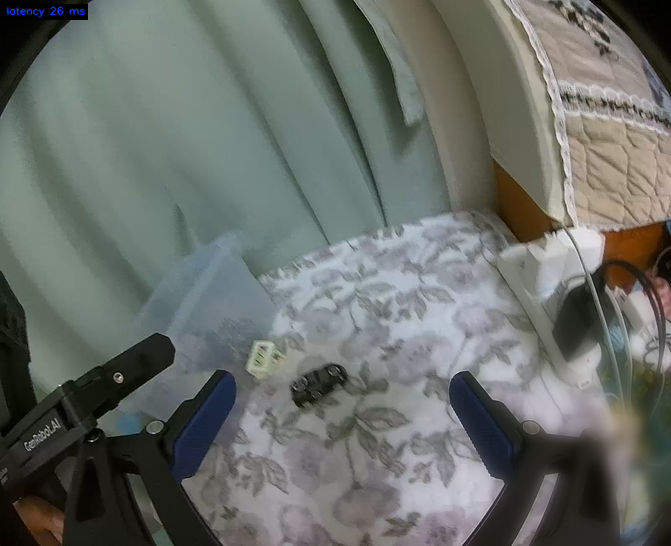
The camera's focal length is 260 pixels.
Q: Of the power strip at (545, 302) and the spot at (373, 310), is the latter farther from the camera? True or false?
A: True
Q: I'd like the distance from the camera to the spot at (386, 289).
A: 361mm
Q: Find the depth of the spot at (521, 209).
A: 267mm
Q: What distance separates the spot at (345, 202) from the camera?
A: 409mm
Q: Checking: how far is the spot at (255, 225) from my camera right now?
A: 448mm
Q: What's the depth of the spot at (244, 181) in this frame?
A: 386mm
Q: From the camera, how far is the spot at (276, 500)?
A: 205mm
